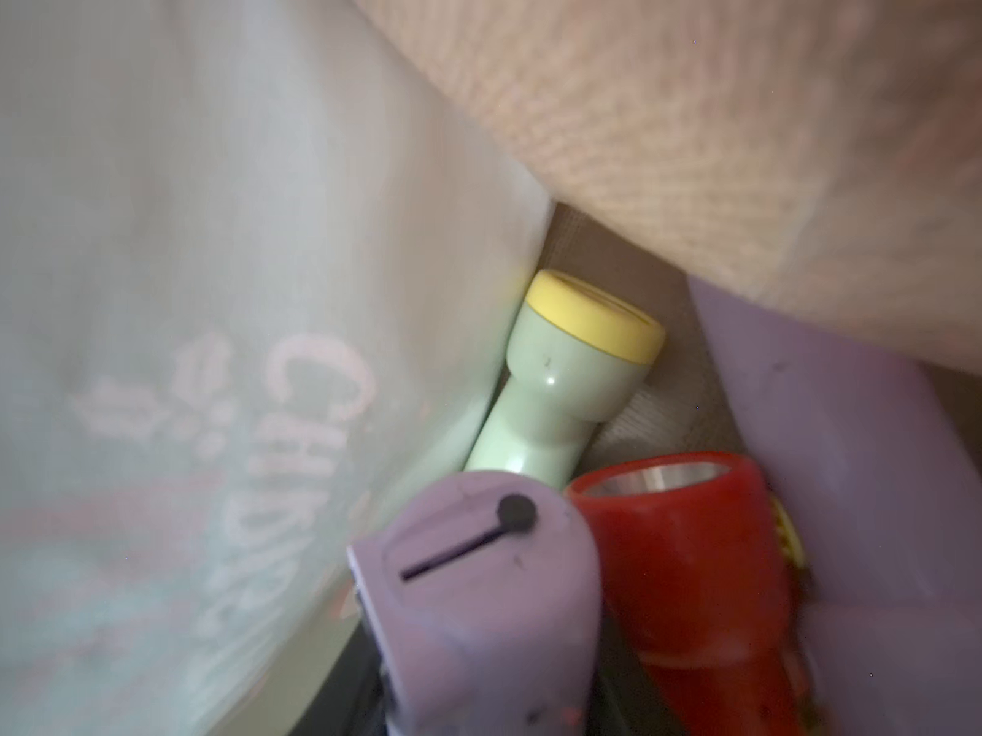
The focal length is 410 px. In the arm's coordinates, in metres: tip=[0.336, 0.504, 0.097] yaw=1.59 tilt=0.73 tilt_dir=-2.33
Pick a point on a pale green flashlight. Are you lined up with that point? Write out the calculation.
Pale green flashlight: at (558, 389)
Spot straight below the gripper: (488, 602)
Error right in the image ≈ -0.001 m
Error up in the image ≈ 0.045 m
Image right, in the arm's axes = (cos(yaw), sin(yaw)) = (cos(1.59), sin(1.59)) = (-0.019, 1.000)
Image up, in the arm's axes = (-sin(yaw), cos(yaw)) = (-1.000, -0.019)
Move = error right × image right + error up × image up = -0.001 × (-0.019, 1.000) + 0.045 × (-1.000, -0.019) = (-0.045, -0.002) m
Goal = tip + move = (0.336, 0.504) + (-0.045, -0.002) = (0.291, 0.502) m
Length of the move = √((-0.045)² + (-0.002)²) = 0.045 m
Lined up (within 0.02 m)? 0.045 ≥ 0.02, so no
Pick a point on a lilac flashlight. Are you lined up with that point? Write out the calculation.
Lilac flashlight: at (475, 572)
Spot straight below the gripper: (488, 602)
Error right in the image ≈ 0.016 m (measured parallel to the ground, though from here the point appears left of the landing spot)
Error up in the image ≈ 0.021 m
Image right, in the arm's axes = (cos(yaw), sin(yaw)) = (cos(1.59), sin(1.59)) = (-0.019, 1.000)
Image up, in the arm's axes = (-sin(yaw), cos(yaw)) = (-1.000, -0.019)
Move = error right × image right + error up × image up = 0.016 × (-0.019, 1.000) + 0.021 × (-1.000, -0.019) = (-0.021, 0.016) m
Goal = tip + move = (0.336, 0.504) + (-0.021, 0.016) = (0.315, 0.520) m
Length of the move = √((-0.021)² + 0.016²) = 0.026 m
Lined up (within 0.02 m)? 0.026 ≥ 0.02, so no
